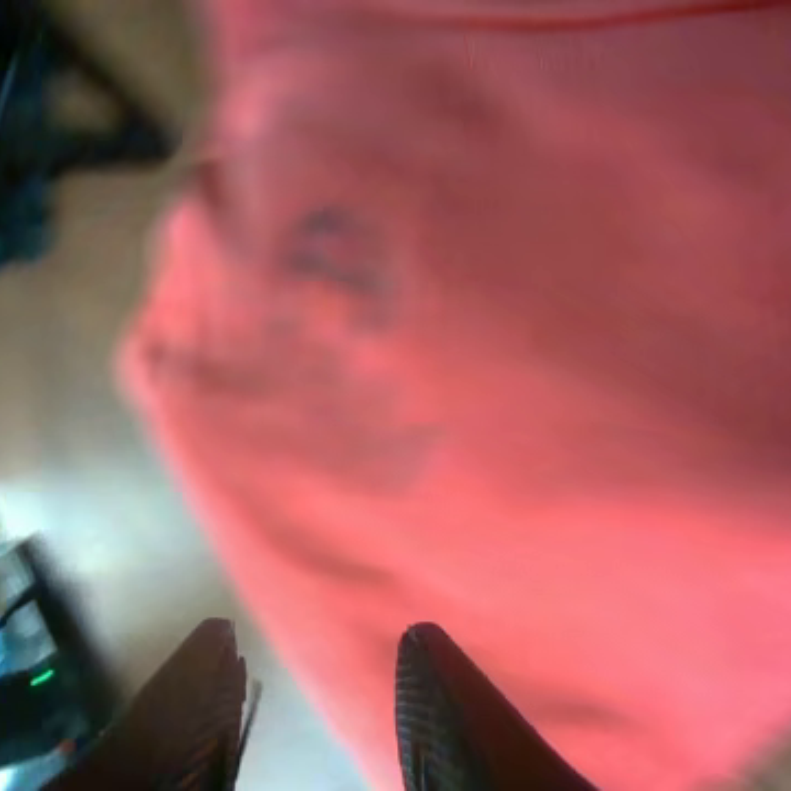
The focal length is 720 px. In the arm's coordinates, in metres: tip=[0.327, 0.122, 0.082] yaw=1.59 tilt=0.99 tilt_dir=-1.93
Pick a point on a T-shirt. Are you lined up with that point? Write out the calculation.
T-shirt: pixel (574, 352)
Going straight down, the gripper lands at: (653, 542)
Offset right in the image: about -0.022 m
Offset up in the image: about 0.037 m
Image right, in the arm's axes = (cos(yaw), sin(yaw)) = (cos(1.59), sin(1.59)) = (-0.019, 1.000)
Image up, in the arm's axes = (-sin(yaw), cos(yaw)) = (-1.000, -0.019)
Move = offset right * image right + offset up * image up = -0.022 * (-0.019, 1.000) + 0.037 * (-1.000, -0.019) = (-0.037, -0.023) m
Goal = tip + move = (0.327, 0.122) + (-0.037, -0.023) = (0.290, 0.099) m
Length of the move = sqrt((-0.037)^2 + (-0.023)^2) = 0.044 m
Lined up (within 0.02 m)? 0.044 >= 0.02, so no
